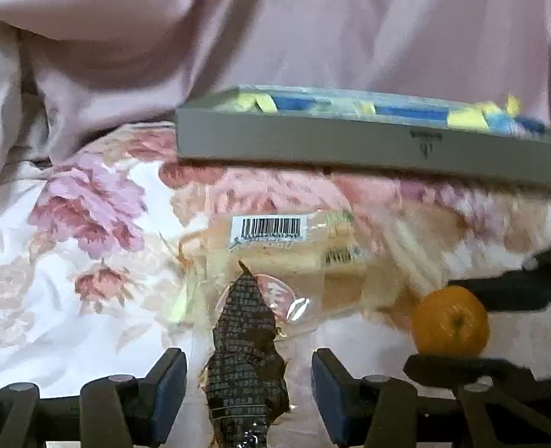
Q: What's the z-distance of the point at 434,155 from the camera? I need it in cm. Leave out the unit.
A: 30.9
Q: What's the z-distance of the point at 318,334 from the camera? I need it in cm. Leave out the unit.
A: 26.0
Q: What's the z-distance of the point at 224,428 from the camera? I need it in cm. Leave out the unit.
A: 12.5
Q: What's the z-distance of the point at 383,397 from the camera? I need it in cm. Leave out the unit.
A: 9.0
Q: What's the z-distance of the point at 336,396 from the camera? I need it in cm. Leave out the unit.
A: 10.8
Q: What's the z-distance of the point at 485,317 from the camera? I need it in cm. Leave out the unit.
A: 17.9
